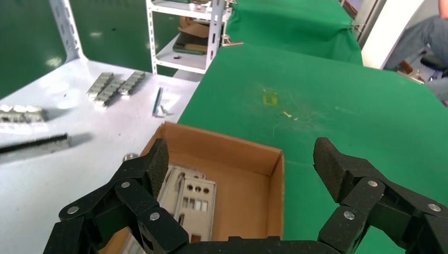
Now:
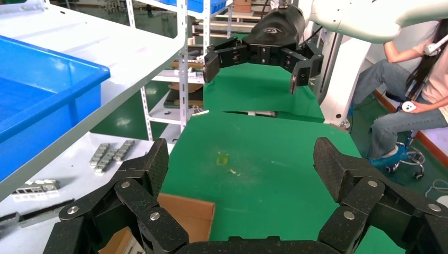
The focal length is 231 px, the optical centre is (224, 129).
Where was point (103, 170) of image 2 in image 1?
[106, 103]
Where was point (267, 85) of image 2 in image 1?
[305, 27]
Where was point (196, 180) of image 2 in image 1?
[239, 121]
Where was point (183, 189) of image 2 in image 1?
[223, 130]
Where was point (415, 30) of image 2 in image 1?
out of view
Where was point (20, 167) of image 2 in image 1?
out of view
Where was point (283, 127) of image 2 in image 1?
[341, 70]
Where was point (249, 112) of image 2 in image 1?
hidden
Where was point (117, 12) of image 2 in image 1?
out of view
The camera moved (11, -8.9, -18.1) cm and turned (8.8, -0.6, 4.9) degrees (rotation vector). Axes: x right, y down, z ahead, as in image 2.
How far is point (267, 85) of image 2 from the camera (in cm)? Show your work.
Match in image 1: (305, 27)
Lens distortion: small
With the camera's turn undone = (305, 27) rotated by (-8.8, 0.6, -4.9) degrees = (296, 61)
Parallax in x = 296 - 267 = 29 px
Pixels from centre = 296 - 224 = 72 px
Depth = (focal length × move right - pixels from centre × move ahead) / parallax = (231 × 11 - 72 × (-18.1)) / 29 = (2541 - (-1303.2)) / 29 = 3844.2 / 29 = 132.6 cm
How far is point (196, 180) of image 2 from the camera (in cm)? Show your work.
Match in image 1: (239, 121)
Lens distortion: small
With the camera's turn undone = (239, 121) rotated by (-8.8, 0.6, -4.9) degrees = (242, 155)
Parallax in x = 242 - 196 = 46 px
Pixels from centre = 242 - 224 = 18 px
Depth = (focal length × move right - pixels from centre × move ahead) / parallax = (231 × 11 - 18 × (-18.1)) / 46 = (2541 - (-325.8)) / 46 = 2866.8 / 46 = 62.3 cm
